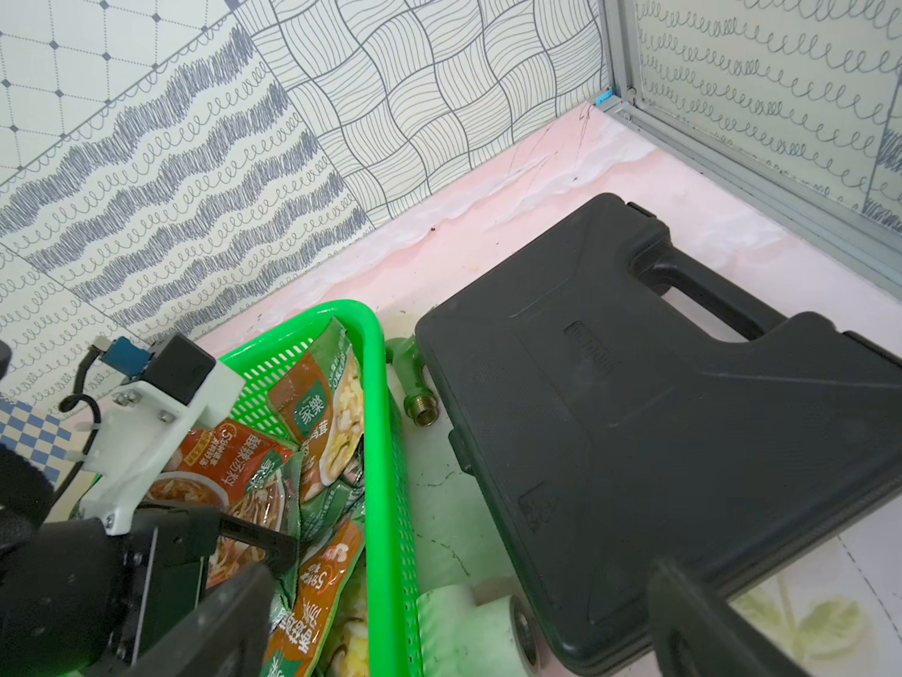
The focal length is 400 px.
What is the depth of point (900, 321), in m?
0.232
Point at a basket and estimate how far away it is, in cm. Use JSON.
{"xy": [395, 497], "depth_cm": 20.0}
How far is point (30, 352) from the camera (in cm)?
61.6
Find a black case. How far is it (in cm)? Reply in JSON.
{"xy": [693, 434], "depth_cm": 18.4}
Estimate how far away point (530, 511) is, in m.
0.195
